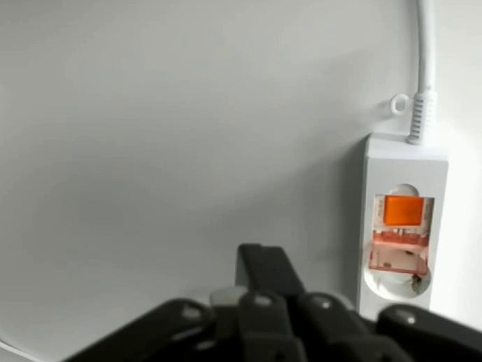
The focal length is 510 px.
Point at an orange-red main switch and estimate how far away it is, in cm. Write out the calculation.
Location: (403, 211)
Edge pixels: (384, 210), (422, 211)
Size in the image = √((422 - 384)² + (211 - 210)²) = 38 px
Physical size ≈ 2.3 cm
Distance = focal length × physical size / size in the image = 510 × 2.3 / 38 = 30.9 cm
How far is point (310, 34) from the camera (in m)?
0.33
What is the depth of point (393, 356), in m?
0.10
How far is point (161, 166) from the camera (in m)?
0.42
